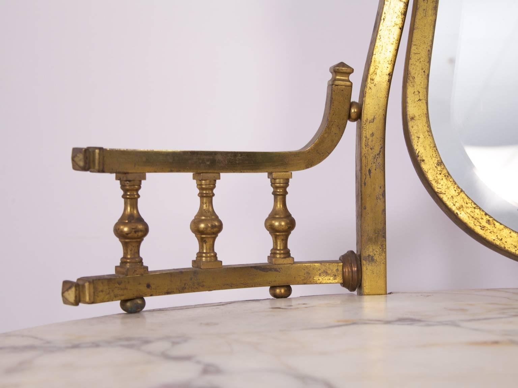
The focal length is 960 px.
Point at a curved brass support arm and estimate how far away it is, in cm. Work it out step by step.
Position in the image: (235, 157)
Opposite edges: (72, 167), (345, 124)
Apparent size = √((345 - 72)² + (167 - 124)²) = 276 px
Real size ≈ 14.0 cm
Distance from the camera = focal length · real size / apparent size = 960 · 14.0 / 276 = 48.7 cm
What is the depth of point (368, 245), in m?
0.511
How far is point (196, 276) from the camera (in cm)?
48.0
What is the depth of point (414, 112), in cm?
51.6
